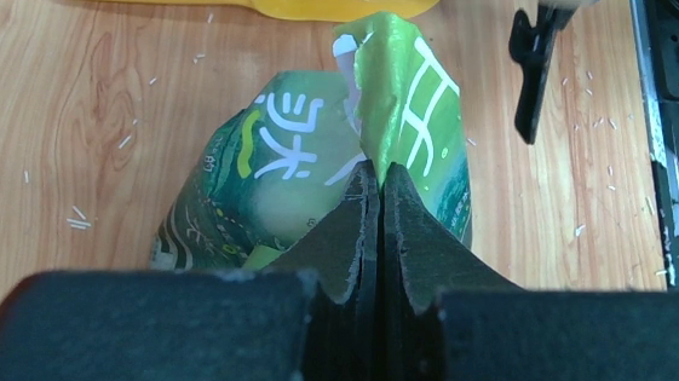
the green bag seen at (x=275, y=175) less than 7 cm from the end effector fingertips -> Yes
